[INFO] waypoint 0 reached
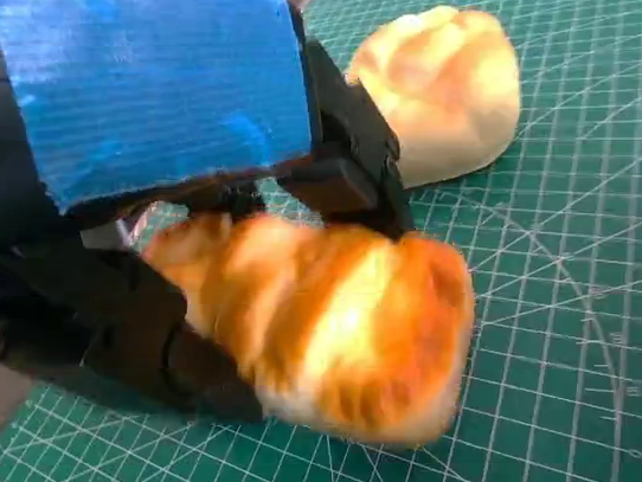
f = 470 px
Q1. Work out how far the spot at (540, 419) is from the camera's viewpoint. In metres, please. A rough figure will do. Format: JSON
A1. {"answer_m": 0.12}

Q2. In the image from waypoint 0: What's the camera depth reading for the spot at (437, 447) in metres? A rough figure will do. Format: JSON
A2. {"answer_m": 0.13}

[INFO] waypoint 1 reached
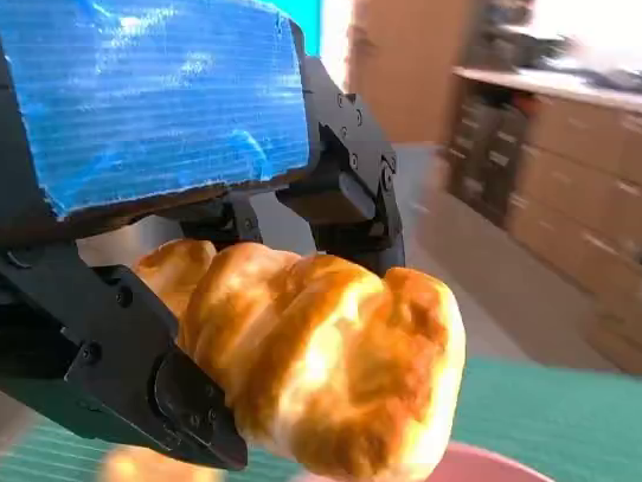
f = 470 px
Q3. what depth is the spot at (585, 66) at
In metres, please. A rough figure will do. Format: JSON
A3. {"answer_m": 2.55}

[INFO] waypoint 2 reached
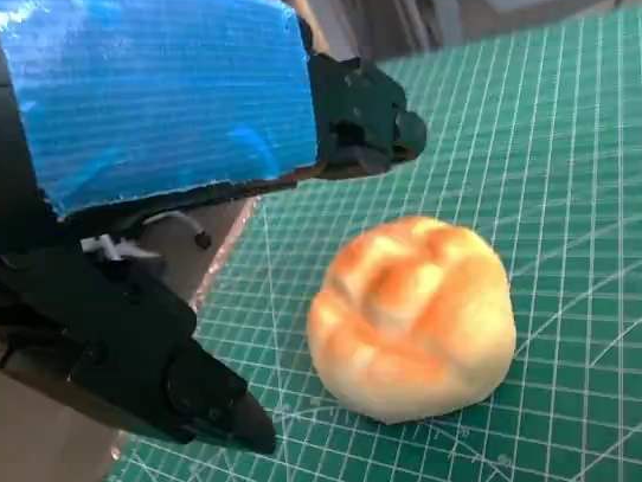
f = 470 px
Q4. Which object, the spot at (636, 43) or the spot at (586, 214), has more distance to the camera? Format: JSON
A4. {"answer": "spot at (636, 43)"}

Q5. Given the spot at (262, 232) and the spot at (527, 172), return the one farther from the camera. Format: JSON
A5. {"answer": "spot at (262, 232)"}

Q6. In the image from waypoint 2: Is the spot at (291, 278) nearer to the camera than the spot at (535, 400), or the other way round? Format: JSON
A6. {"answer": "spot at (535, 400)"}

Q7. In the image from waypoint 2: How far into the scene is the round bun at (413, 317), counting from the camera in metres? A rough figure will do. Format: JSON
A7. {"answer_m": 0.15}

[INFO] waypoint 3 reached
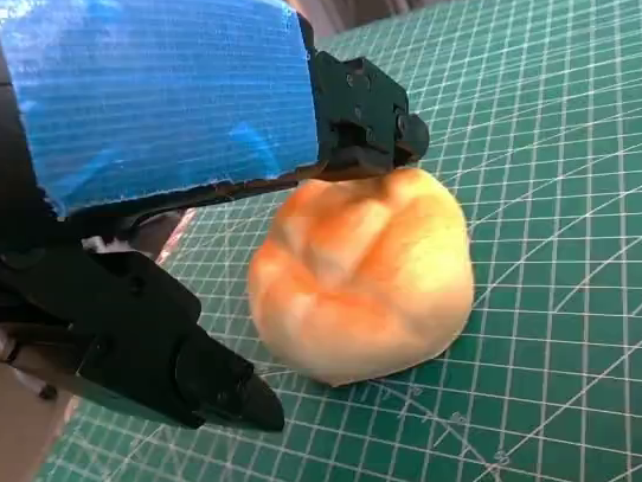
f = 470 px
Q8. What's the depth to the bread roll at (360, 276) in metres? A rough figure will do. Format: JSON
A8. {"answer_m": 0.13}

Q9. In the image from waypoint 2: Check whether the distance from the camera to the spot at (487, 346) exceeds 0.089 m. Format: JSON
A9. {"answer": true}

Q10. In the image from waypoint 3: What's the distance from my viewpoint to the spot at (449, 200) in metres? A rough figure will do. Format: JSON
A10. {"answer_m": 0.15}

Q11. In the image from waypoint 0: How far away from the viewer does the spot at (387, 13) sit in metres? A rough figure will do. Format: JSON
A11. {"answer_m": 0.29}

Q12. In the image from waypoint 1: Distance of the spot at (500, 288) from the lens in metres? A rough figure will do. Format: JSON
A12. {"answer_m": 2.12}

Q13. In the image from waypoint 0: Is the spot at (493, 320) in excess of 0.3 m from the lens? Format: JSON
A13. {"answer": false}

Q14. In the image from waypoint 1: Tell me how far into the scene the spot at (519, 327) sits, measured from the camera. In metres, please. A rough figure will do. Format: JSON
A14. {"answer_m": 1.82}

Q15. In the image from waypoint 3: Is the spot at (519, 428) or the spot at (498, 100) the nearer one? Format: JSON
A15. {"answer": "spot at (519, 428)"}

